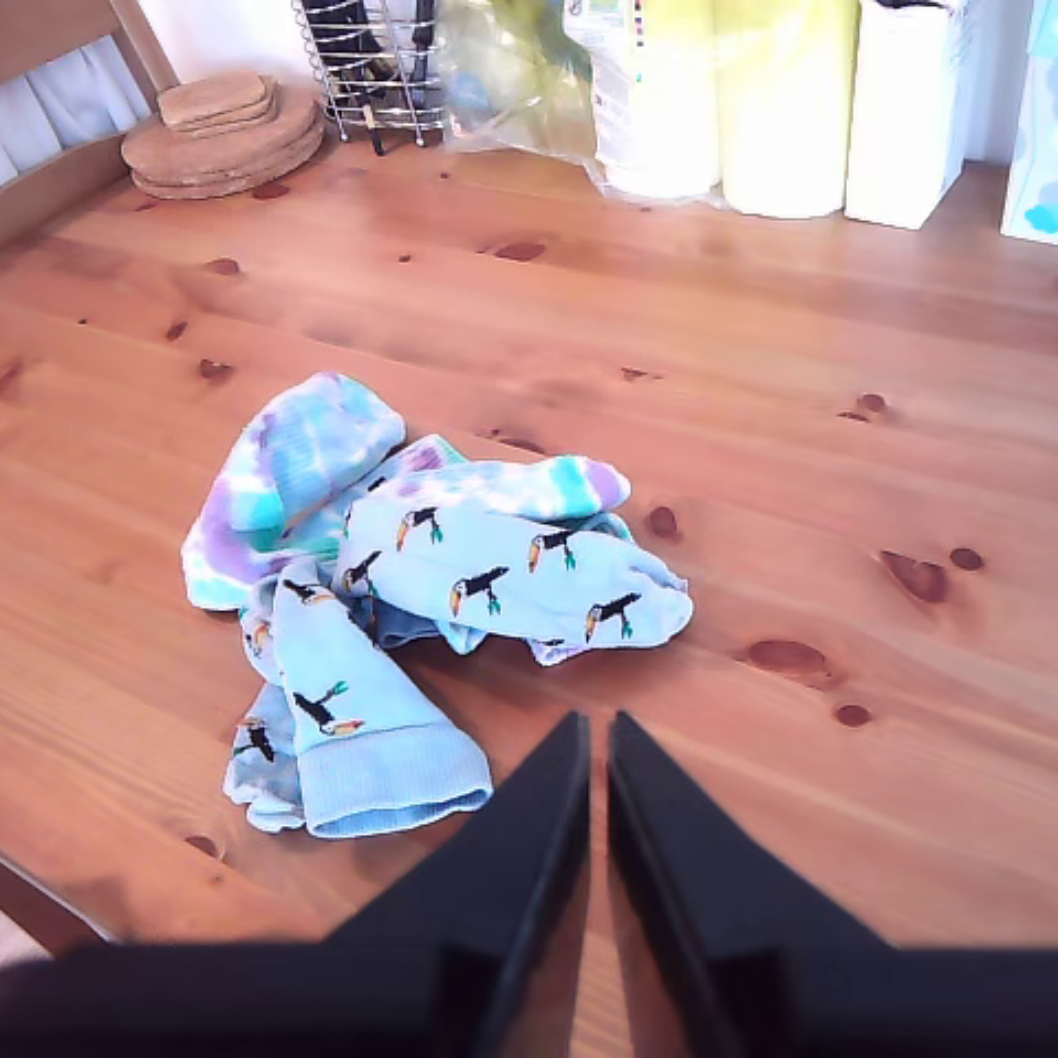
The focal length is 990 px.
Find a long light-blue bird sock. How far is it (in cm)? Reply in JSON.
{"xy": [505, 574], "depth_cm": 43.5}
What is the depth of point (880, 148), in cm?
67.5
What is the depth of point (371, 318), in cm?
71.3
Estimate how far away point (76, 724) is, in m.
0.48
